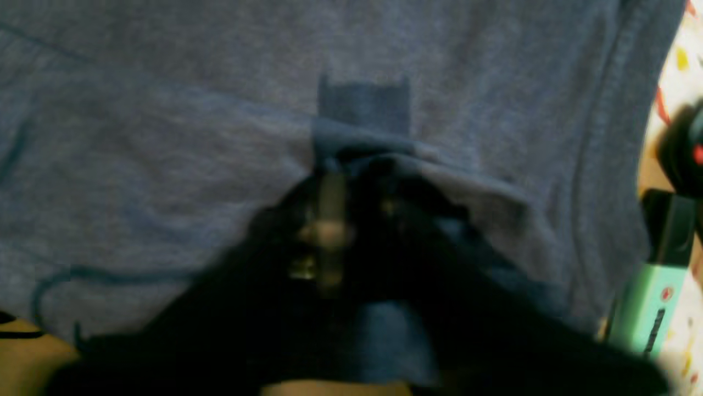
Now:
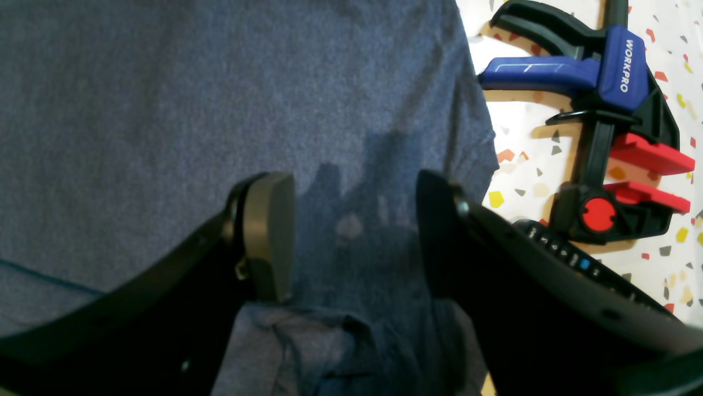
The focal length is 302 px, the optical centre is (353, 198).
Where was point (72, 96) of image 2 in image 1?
out of view
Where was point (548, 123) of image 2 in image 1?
out of view
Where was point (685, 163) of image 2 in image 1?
out of view
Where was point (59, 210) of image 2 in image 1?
out of view
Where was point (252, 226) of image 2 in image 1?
moved
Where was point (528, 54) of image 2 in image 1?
out of view
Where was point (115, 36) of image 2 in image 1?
out of view
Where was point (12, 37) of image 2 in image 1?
out of view
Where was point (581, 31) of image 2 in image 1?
out of view
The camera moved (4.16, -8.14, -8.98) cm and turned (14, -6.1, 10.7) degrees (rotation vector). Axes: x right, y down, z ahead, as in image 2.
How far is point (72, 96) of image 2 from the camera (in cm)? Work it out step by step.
Same point in image 1: out of view, so can't triangulate
Estimated depth ≈ 20.6 cm
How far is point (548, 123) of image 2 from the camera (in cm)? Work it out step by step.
Same point in image 1: out of view, so can't triangulate
Estimated depth ≈ 23.2 cm
